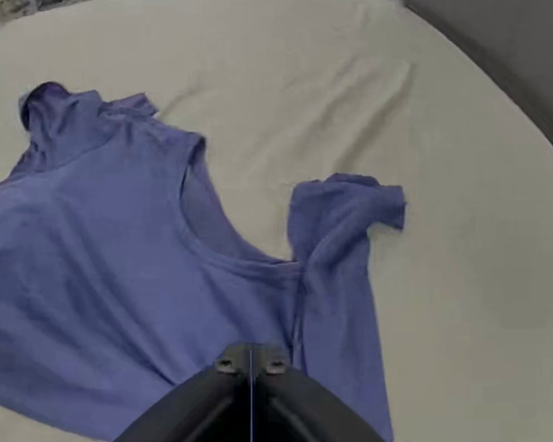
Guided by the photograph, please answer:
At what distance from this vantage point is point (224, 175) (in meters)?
0.330

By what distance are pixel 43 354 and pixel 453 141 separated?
0.550 metres

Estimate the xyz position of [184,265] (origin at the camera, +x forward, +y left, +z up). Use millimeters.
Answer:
(249, 74, -37)

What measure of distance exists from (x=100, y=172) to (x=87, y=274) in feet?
0.294

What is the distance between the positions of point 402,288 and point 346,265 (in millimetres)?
55

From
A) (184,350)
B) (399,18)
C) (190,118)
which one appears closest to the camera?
(184,350)

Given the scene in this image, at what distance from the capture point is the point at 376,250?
29.1 cm

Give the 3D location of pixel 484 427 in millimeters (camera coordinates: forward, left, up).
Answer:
(187, -171, -168)

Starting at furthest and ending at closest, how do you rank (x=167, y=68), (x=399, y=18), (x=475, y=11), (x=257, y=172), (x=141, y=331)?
(x=399, y=18) → (x=475, y=11) → (x=167, y=68) → (x=257, y=172) → (x=141, y=331)

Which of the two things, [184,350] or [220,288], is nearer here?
[184,350]

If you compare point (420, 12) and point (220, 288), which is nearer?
point (220, 288)

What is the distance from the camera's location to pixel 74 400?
0.187m

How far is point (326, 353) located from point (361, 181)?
21.9 cm

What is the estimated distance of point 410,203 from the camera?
13.06 inches

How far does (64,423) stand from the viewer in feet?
0.574

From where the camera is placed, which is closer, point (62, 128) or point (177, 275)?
point (177, 275)

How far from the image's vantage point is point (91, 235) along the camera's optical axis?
0.195 metres

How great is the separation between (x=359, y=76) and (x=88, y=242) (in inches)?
19.99

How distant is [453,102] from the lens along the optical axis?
1.624 feet

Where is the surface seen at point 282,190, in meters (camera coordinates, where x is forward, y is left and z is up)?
(0.321, -0.006, 0.031)

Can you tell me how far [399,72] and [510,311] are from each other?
1.577 feet

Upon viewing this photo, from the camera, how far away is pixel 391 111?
0.451m

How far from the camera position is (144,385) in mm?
161
